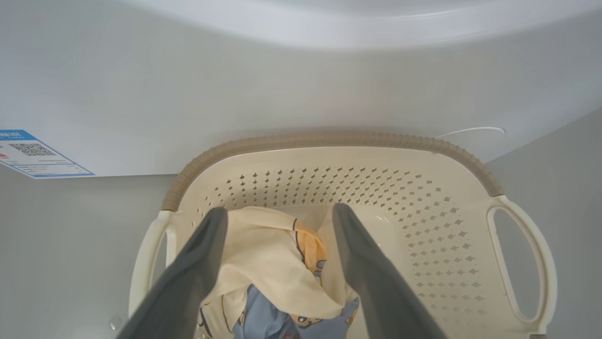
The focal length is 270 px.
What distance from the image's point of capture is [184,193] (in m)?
0.203

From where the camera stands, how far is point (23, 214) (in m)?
0.291

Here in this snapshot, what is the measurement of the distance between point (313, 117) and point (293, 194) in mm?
105

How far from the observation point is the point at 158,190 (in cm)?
32.4

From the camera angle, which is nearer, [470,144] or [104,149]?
[104,149]

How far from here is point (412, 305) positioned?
2.44 inches

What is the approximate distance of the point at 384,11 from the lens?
0.148 m

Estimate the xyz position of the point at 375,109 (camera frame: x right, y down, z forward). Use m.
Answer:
(0.058, -0.048, 0.216)

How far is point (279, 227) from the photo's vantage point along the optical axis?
0.786ft

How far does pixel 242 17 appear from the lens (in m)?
0.133

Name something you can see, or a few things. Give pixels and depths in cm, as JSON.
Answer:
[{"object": "blue label", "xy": [17, 151], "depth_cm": 21.2}]

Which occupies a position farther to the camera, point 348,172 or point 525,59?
point 348,172

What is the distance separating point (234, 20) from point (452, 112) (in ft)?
0.638

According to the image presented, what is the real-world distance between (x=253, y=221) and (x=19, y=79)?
0.607 ft

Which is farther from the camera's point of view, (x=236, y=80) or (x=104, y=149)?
(x=104, y=149)

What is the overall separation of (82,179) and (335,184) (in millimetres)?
309

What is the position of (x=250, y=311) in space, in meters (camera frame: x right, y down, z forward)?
(-0.042, 0.117, 0.221)

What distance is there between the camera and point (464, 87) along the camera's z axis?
0.659 feet
